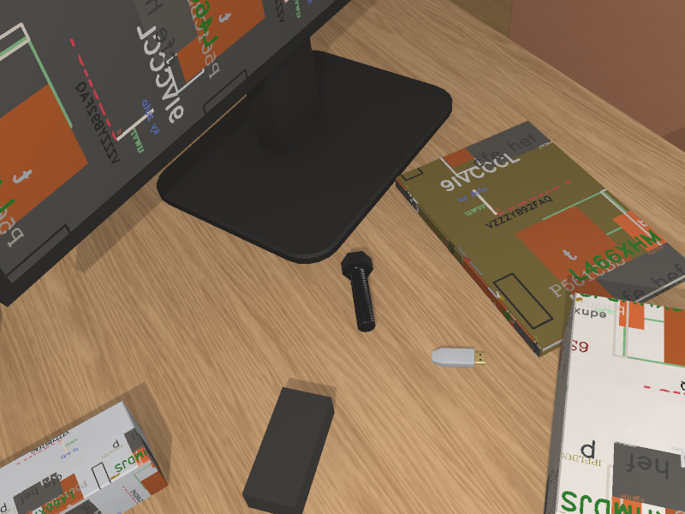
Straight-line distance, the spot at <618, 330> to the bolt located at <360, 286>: 16.6 centimetres.
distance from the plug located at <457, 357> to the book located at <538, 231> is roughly 11.6 centimetres
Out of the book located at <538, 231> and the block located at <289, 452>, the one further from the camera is the book.
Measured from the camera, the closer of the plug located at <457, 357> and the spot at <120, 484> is the spot at <120, 484>.
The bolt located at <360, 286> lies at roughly 46.6 centimetres from the camera.
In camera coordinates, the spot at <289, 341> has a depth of 46.1 centimetres.
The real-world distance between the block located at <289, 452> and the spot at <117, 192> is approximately 18.2 centimetres.
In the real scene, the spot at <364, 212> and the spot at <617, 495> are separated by 27.0 centimetres, point to point.
